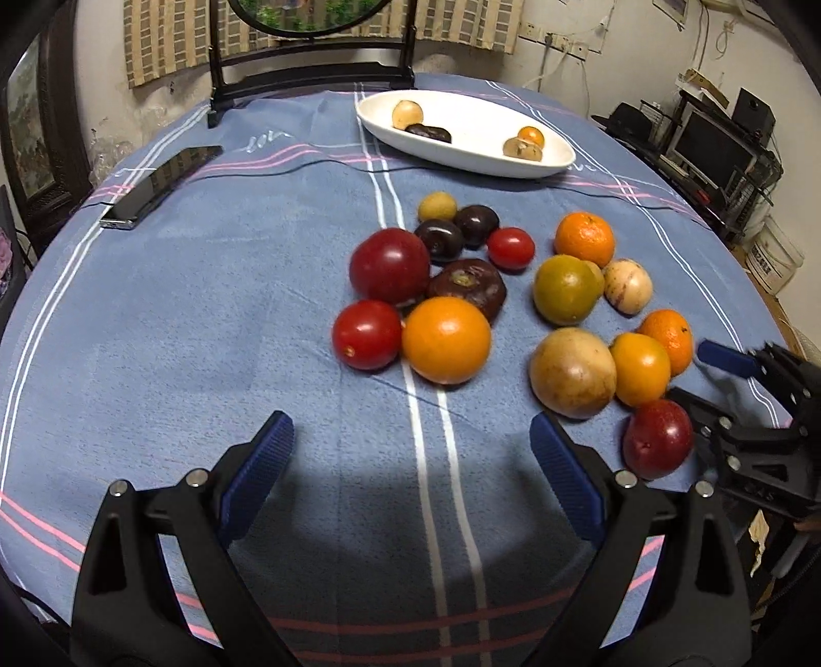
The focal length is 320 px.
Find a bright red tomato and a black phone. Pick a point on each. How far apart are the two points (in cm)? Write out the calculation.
Bright red tomato: pixel (366, 334), depth ≈ 12.7 cm
Black phone: pixel (169, 177), depth ≈ 23.4 cm
Difference across the image ≈ 28.7 cm
Depth difference = 23.4 − 12.7 = 10.7 cm
Straight-line distance = √(difference across the image² + depth difference²) = √(28.7² + 10.7²) = 30.6 cm
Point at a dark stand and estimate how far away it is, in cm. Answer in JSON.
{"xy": [397, 75], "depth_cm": 43.5}
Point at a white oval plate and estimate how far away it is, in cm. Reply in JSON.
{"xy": [480, 126], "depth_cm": 35.5}
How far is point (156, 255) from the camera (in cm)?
17.5
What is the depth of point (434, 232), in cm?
17.8
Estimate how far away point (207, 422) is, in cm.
11.6
